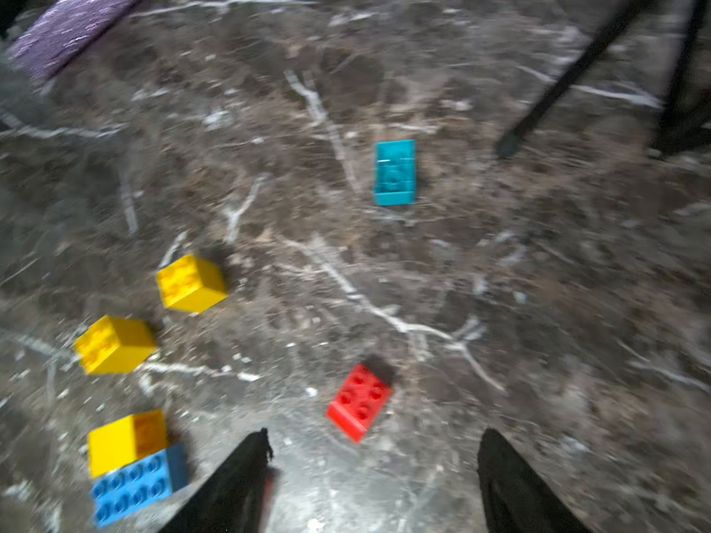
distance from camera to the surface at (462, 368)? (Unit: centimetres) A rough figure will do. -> 23 centimetres
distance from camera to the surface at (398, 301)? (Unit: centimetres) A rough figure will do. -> 25 centimetres
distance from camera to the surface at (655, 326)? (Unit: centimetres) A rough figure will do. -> 21 centimetres
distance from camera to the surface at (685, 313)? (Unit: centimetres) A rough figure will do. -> 21 centimetres
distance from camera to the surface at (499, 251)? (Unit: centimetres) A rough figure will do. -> 25 centimetres
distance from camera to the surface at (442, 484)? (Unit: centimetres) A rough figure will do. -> 21 centimetres
